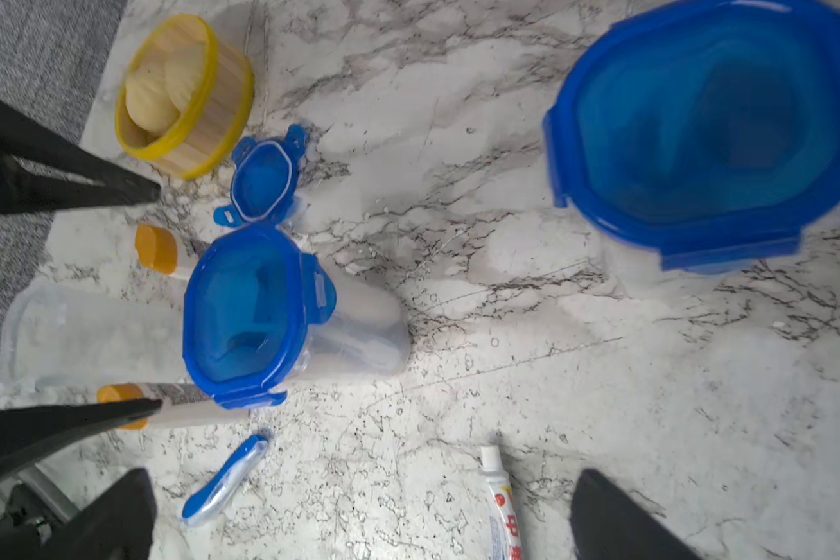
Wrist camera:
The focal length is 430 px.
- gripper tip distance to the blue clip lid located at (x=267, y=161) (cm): 40
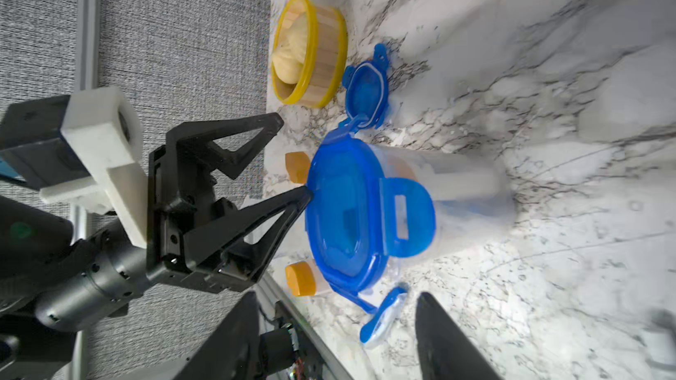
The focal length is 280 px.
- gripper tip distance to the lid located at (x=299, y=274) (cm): 20
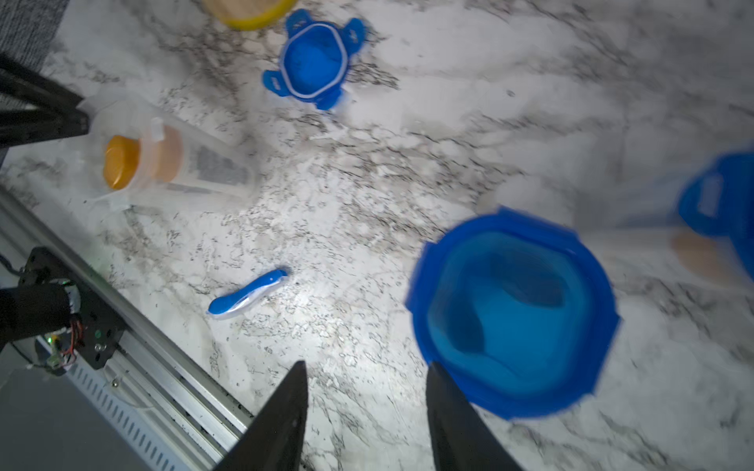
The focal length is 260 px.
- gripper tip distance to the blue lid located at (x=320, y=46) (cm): 34
